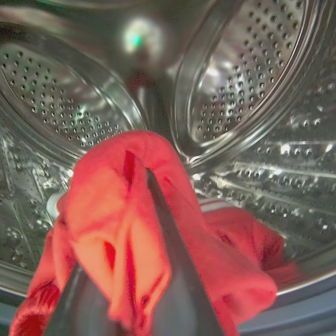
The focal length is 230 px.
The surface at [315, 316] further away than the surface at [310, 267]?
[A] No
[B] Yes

[A]

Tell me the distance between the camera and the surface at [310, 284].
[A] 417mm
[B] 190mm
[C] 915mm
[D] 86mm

[B]

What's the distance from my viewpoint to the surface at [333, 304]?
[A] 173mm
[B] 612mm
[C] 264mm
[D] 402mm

[A]

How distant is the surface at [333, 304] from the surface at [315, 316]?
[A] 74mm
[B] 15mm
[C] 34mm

[B]

